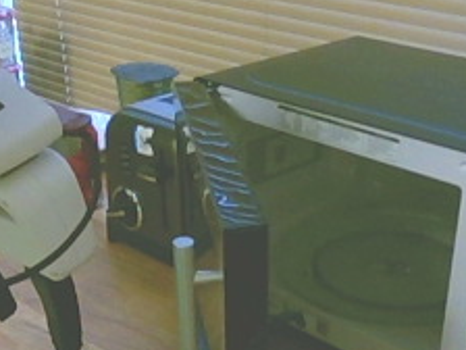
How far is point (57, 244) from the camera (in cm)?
51.1
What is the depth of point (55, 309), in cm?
58.2
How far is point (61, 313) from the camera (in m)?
0.589
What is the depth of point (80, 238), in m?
0.522
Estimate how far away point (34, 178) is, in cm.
49.5
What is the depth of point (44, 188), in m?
0.498
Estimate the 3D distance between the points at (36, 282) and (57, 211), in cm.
8.1
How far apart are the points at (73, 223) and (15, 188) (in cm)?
4.4
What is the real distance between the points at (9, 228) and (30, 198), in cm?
4.5
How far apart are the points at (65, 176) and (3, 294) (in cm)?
19.1
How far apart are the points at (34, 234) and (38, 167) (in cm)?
4.1
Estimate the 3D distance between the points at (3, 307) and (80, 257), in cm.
17.0
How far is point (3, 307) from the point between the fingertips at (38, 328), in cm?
4.0
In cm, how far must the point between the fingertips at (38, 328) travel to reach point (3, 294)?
4.3
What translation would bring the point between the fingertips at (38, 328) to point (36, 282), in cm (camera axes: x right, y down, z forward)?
1.9, -3.5, -8.1
